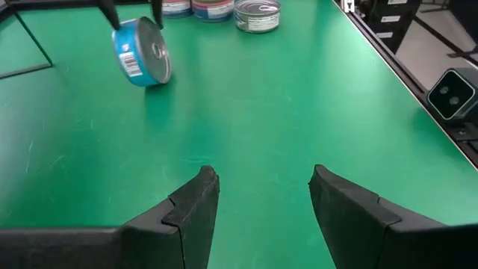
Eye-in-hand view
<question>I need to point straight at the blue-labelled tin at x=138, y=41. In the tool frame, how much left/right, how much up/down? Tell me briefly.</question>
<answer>You'd move 0.132 m to the left and 0.064 m up.</answer>
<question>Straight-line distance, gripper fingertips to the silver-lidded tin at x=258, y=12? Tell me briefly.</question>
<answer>0.396 m.</answer>
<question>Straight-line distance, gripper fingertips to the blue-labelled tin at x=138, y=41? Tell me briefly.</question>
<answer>0.253 m.</answer>
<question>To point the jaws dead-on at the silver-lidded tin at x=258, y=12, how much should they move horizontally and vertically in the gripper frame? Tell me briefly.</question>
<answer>It's 0.018 m to the right and 0.117 m up.</answer>
